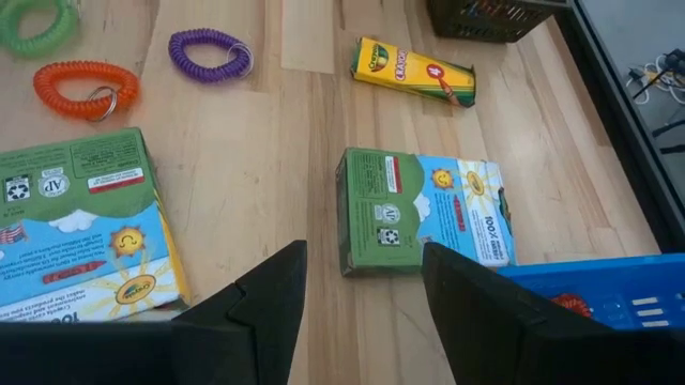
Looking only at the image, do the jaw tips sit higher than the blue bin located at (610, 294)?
Yes
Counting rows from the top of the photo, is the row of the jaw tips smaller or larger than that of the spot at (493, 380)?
Smaller
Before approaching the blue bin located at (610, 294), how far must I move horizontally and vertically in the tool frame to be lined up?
Right by 16.7 centimetres, down by 8.5 centimetres
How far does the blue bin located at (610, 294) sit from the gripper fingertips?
Approximately 20.8 centimetres
